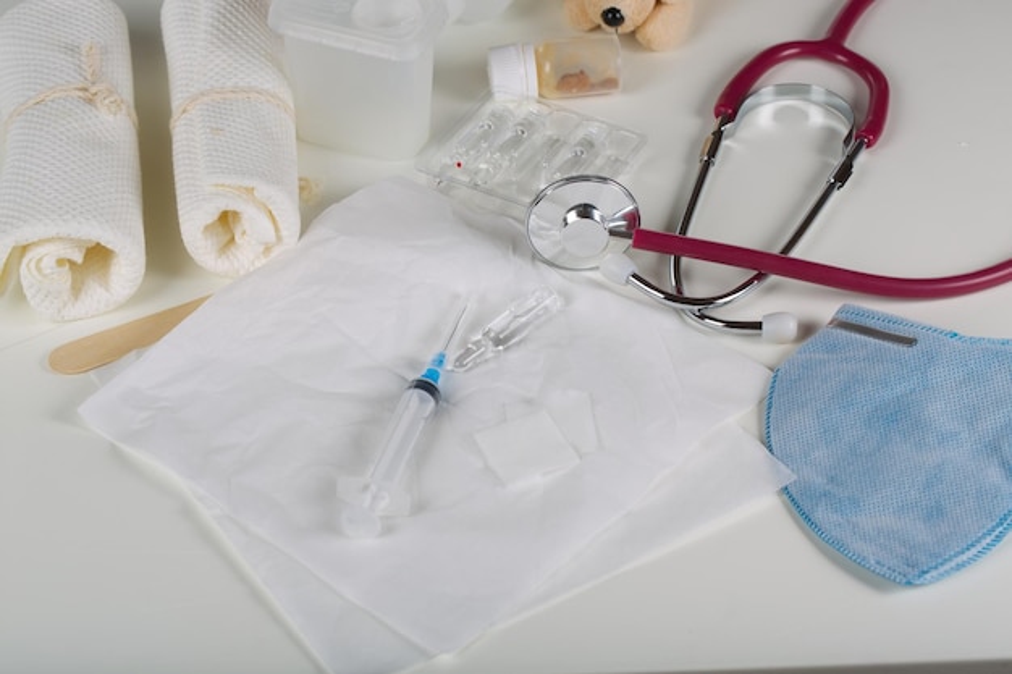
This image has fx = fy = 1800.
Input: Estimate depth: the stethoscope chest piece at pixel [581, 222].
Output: ~0.75 m
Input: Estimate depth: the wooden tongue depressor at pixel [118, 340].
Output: ~0.72 m
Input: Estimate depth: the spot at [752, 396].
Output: ~0.71 m
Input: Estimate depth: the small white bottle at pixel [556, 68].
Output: ~0.84 m
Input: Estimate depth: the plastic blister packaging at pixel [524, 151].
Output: ~0.81 m
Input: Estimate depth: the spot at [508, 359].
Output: ~0.72 m
